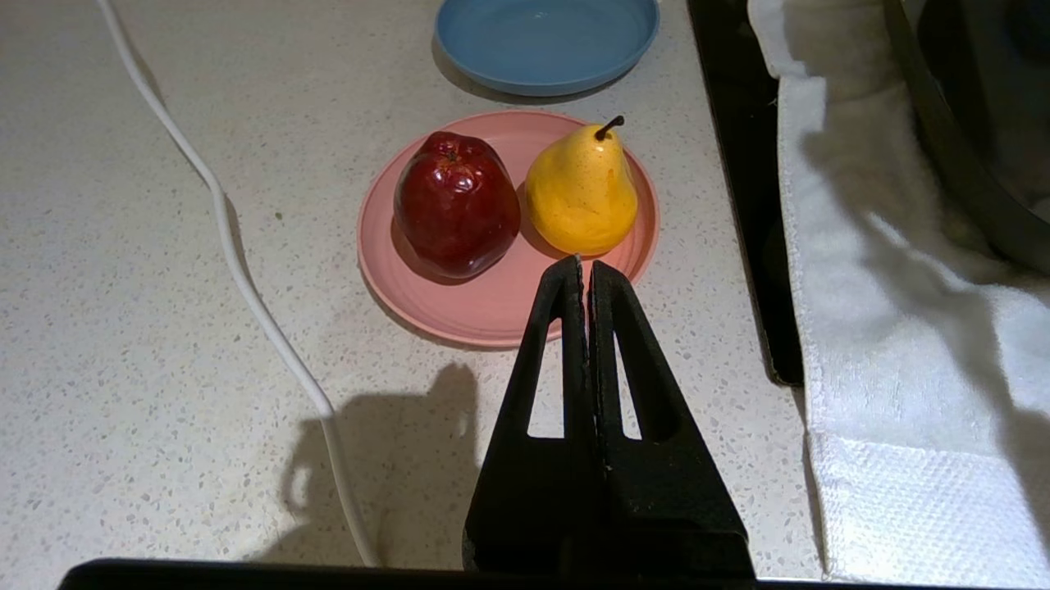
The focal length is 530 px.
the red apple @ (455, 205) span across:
6.8 cm.
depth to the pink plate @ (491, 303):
32.8 cm.
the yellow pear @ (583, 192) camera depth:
29.5 cm.
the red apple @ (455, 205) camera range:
28.1 cm.
